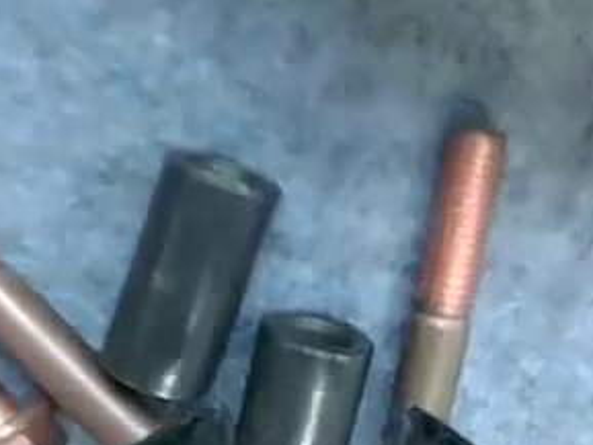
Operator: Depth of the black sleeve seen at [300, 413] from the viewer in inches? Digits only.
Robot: 5.4
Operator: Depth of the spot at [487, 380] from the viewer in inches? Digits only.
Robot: 5.9
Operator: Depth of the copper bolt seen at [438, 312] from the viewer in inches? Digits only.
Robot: 5.5
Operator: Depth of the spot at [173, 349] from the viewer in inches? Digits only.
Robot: 5.3
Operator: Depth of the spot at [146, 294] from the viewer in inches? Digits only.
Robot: 5.3
